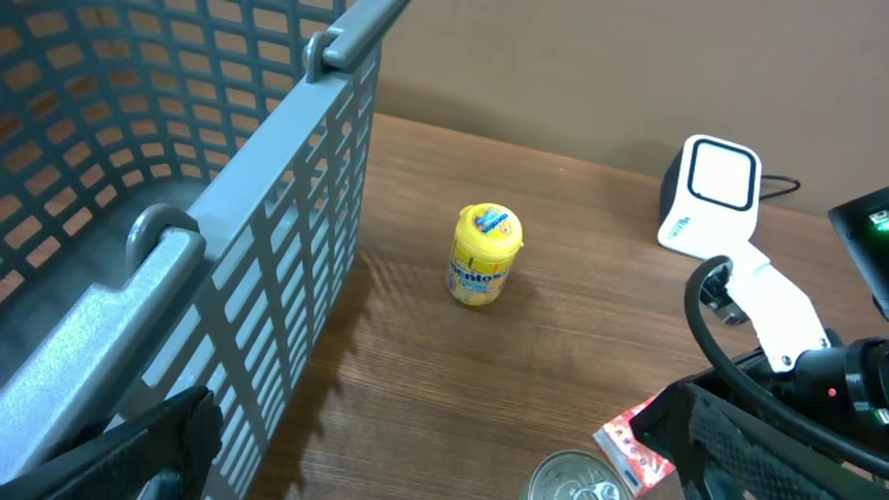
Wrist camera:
Prompt: If you were moving the red packet at pixel 643,467 instead, would you move it left or right, as the camera sees it, to put it dead centre?
Response: left

Prompt: If you reflected this image in a mirror held along its bottom edge, would the reflection show the red packet at pixel 643,467 to the right or left of the can at pixel 486,247?
Response: right

Prompt: In standard image coordinates, where y grows downward, which of the red packet at pixel 643,467 or the can at pixel 486,247 has the larger y value?
Response: the red packet

